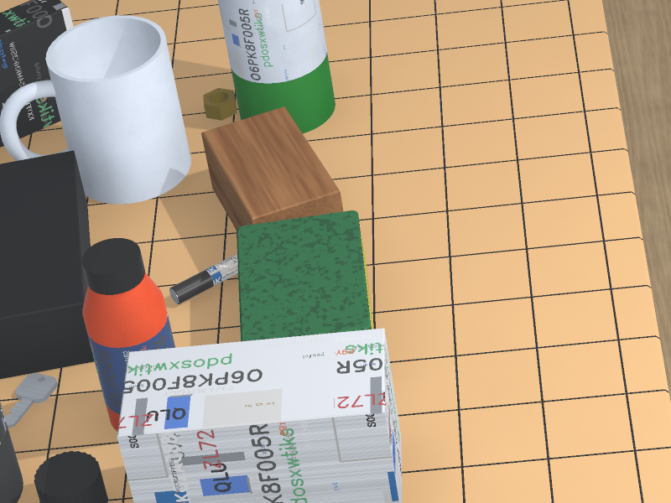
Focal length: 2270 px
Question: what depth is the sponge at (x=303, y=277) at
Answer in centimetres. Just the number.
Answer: 121

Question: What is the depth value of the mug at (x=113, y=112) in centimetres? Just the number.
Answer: 132

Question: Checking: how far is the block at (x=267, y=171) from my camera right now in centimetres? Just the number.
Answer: 129

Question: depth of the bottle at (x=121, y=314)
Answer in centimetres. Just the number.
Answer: 114

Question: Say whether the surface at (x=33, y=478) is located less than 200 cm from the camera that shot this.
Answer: yes

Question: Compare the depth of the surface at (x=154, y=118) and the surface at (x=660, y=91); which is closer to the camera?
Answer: surface at (x=154, y=118)

